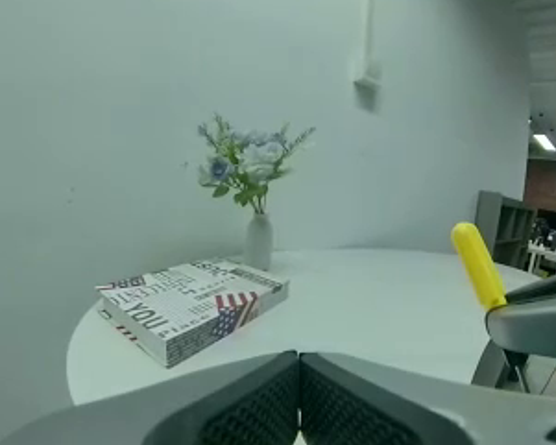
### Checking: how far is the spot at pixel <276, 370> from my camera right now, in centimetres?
Roughly 9.2 cm.

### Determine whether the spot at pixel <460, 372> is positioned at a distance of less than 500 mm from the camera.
Yes.

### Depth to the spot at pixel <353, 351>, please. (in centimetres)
Roughly 33.1 cm.

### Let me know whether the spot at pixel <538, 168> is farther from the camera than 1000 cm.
No.

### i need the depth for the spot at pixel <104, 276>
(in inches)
Roughly 22.7 in.

